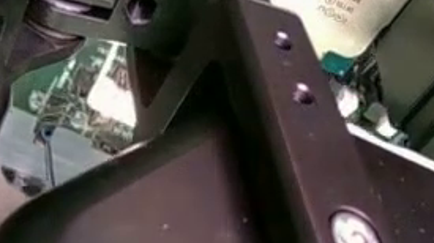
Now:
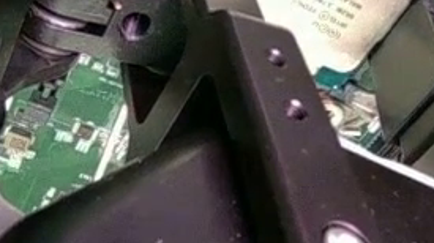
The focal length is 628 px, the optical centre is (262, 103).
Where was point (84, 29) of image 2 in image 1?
moved
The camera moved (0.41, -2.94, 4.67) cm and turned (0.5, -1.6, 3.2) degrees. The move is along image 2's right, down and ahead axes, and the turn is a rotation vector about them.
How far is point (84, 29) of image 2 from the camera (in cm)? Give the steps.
In image 1: it moved, so can't triangulate
Estimated depth ≈ 11.7 cm
